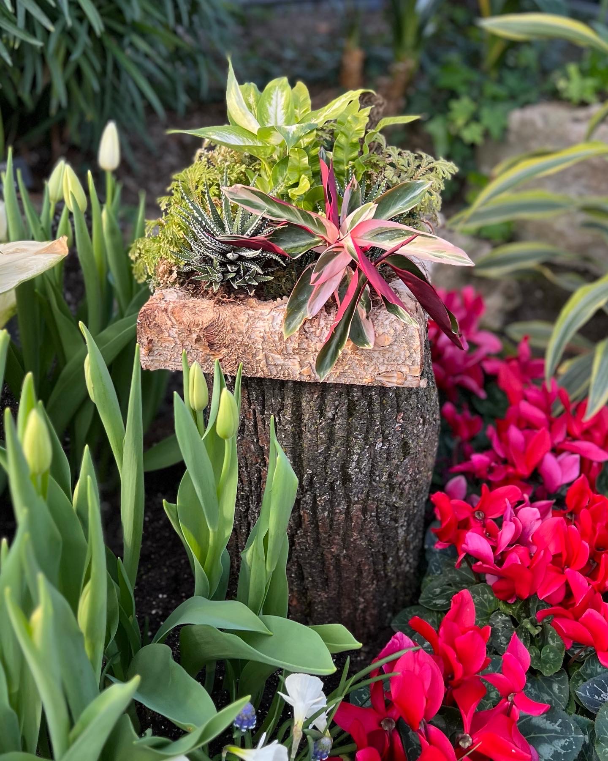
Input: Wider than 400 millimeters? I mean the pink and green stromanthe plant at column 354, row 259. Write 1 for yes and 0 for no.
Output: 0
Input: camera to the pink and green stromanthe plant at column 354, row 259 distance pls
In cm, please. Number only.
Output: 87.3
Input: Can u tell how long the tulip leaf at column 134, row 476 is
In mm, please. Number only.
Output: 203
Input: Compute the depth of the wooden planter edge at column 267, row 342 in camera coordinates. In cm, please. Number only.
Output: 91.4
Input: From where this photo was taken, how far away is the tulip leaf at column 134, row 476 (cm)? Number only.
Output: 85.4
